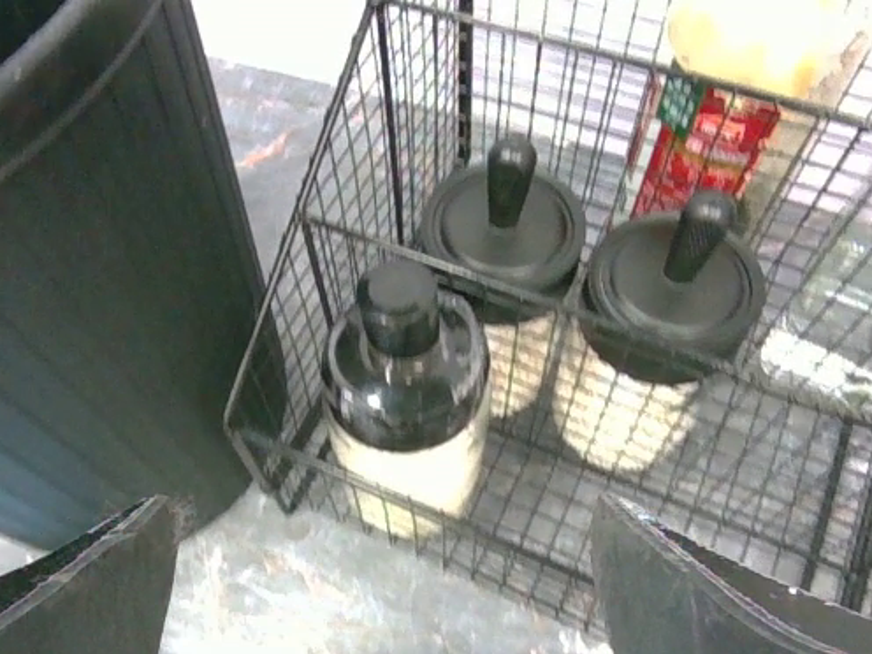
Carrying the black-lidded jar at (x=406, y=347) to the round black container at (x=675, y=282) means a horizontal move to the right in the frame.
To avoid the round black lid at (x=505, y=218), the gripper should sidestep left.
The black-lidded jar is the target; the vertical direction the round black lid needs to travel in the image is down.
